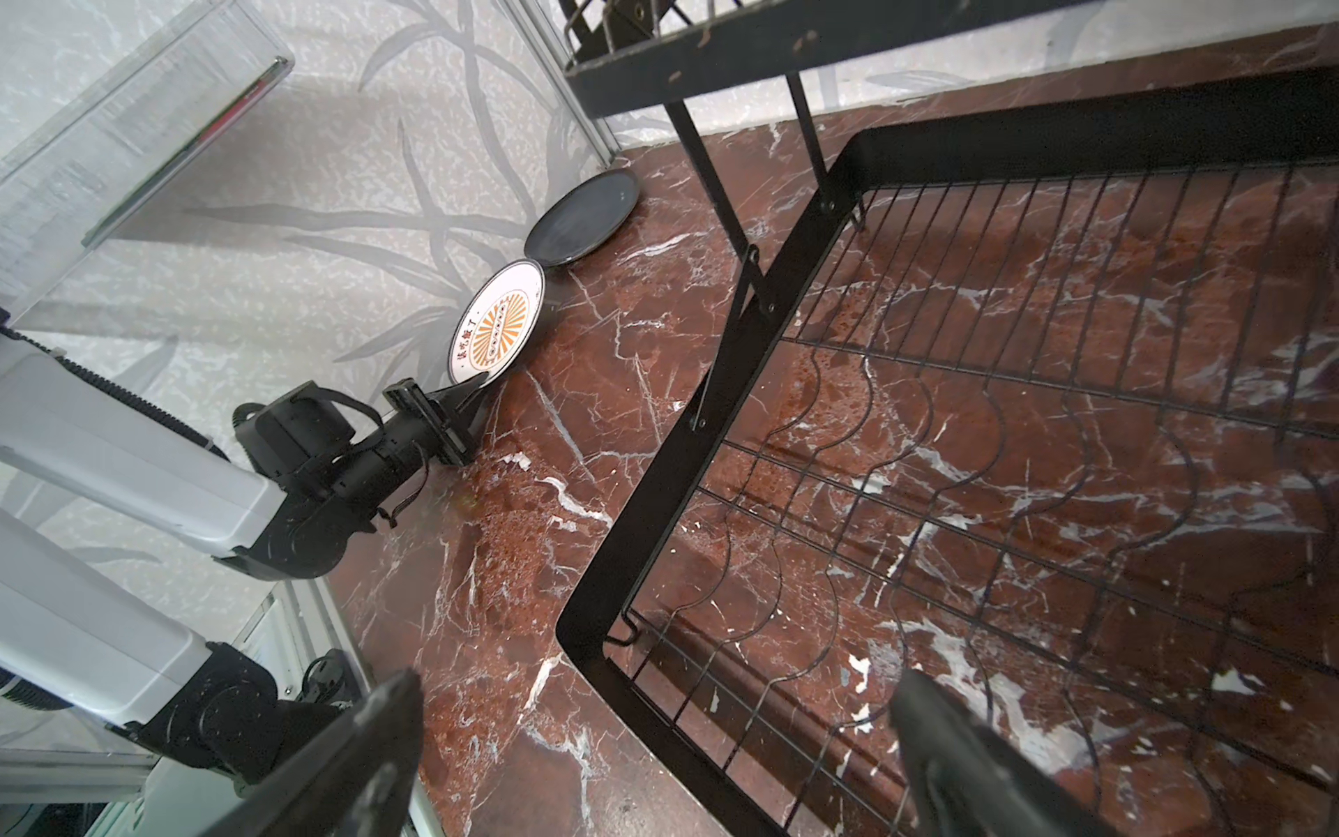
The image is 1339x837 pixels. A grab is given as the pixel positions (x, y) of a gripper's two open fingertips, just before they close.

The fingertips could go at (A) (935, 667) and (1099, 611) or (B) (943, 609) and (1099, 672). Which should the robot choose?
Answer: B

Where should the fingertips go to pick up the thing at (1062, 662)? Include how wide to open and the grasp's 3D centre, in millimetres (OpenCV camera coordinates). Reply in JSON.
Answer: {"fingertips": [[935, 602], [1110, 690]], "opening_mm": 69, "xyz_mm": [174, 99, 227]}

